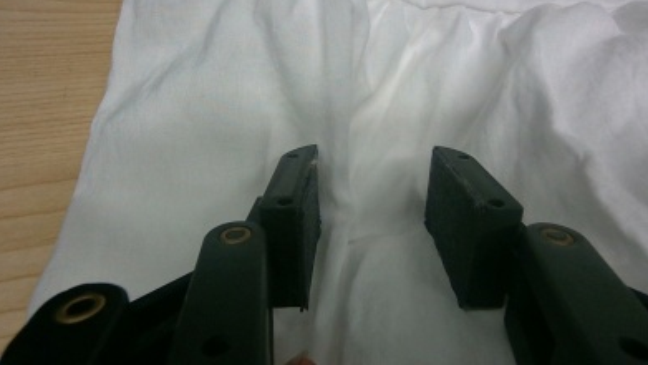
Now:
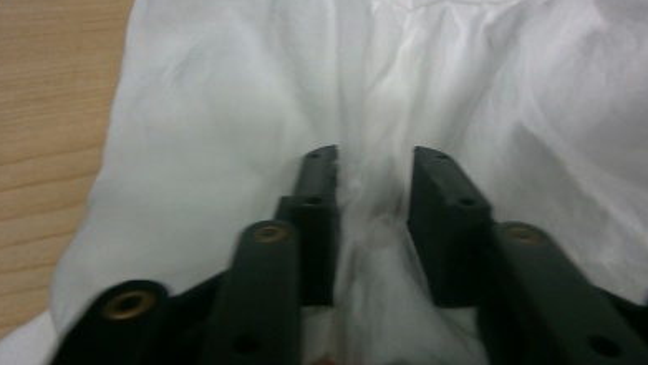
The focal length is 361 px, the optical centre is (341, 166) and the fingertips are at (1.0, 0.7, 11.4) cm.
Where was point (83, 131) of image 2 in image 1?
[69, 160]
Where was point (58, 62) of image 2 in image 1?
[47, 85]
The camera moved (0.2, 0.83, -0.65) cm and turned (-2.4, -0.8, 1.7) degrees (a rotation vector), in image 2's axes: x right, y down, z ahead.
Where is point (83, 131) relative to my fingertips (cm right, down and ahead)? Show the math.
Same point in image 1: (69, 160)
Lens distortion: small
With the camera's turn undone = (69, 160) rotated by (2.4, 0.8, -1.7) degrees = (76, 153)
Parallax in y = 153 - 131 = 22 px
Pixels from centre = 153 - 166 = -13 px
Depth = (focal length * move down - pixels from centre * move ahead) / parallax = (361 * 0.83 - (-13) * (-0.65)) / 22 = (299.63 - 8.45) / 22 = 291.18 / 22 = 13.2 cm
Right of the camera = (x - centre x) * depth / focal length = (83 - 341) * 13.2 / 361 = -9.4 cm
Down from the camera = (y - centre y) * depth / focal length = (131 - 166) * 13.2 / 361 = -1.3 cm
Offset = (right, down, depth) - fingertips = (-9.4, -1.3, 13.2) - (1.0, 0.7, 11.4) = (-10.4, -2.0, 1.8) cm
Between the fingers? no
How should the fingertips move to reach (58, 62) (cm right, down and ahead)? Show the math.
Same point in image 1: (47, 85)
Lens distortion: small
With the camera's turn undone = (47, 85) rotated by (2.4, 0.8, -1.7) degrees = (50, 79)
Parallax in y = 79 - 62 = 17 px
Pixels from centre = 79 - 166 = -87 px
Depth = (focal length * move down - pixels from centre * move ahead) / parallax = (361 * 0.83 - (-87) * (-0.65)) / 17 = (299.63 - 56.55) / 17 = 243.08 / 17 = 14.3 cm
Right of the camera = (x - centre x) * depth / focal length = (58 - 341) * 14.3 / 361 = -11.2 cm
Down from the camera = (y - centre y) * depth / focal length = (62 - 166) * 14.3 / 361 = -4.1 cm
Offset = (right, down, depth) - fingertips = (-11.2, -4.1, 14.3) - (1.0, 0.7, 11.4) = (-12.2, -4.8, 2.9) cm
Between the fingers? no
